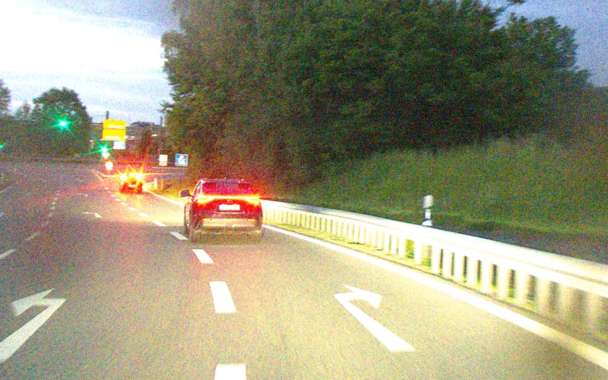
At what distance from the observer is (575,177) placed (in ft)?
49.8

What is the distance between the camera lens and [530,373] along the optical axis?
640cm

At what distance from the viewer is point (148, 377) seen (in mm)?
6480

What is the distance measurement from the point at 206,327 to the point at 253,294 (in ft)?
8.74

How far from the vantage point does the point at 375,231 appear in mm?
19343

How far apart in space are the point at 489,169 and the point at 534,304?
34.3 feet

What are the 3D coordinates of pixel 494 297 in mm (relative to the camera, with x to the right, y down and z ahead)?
(2640, 1418, 10750)

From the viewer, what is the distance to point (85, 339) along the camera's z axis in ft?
26.6

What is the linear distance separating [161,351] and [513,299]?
16.9 ft

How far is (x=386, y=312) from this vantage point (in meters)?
9.74

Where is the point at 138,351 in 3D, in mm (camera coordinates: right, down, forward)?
(-1555, 1444, 7523)

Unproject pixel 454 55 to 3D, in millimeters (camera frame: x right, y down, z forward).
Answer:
(7045, -6020, 36480)

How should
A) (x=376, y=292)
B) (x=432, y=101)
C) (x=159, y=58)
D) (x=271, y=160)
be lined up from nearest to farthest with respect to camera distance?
(x=376, y=292) < (x=432, y=101) < (x=271, y=160) < (x=159, y=58)

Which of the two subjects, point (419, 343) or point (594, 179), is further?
point (594, 179)

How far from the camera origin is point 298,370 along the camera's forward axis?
6.71 meters

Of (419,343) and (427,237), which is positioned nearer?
(419,343)

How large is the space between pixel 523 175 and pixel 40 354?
1151cm

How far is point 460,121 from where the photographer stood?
35.9 meters

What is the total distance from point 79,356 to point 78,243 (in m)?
13.8

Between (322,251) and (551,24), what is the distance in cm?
6395

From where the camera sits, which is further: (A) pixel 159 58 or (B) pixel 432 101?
(A) pixel 159 58

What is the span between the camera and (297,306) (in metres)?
10.2

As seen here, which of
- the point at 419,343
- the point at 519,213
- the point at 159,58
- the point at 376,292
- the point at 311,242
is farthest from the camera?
the point at 159,58
